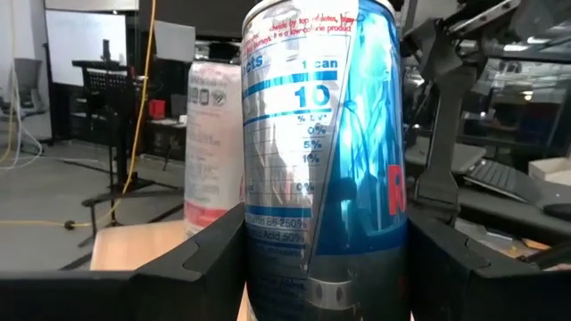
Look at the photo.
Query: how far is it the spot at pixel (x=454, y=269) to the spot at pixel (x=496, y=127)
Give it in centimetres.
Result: It's about 402.0 cm.
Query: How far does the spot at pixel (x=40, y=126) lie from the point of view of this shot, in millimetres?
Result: Estimated at 3583 mm.
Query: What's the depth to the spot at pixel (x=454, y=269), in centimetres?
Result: I'd say 6.4 cm.
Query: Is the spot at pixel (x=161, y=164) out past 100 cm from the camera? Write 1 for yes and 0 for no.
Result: 1
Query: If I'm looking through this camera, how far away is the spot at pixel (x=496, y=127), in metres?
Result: The spot at pixel (x=496, y=127) sits about 3.290 m away.
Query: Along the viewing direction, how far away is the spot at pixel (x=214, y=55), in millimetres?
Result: It's about 3566 mm away.
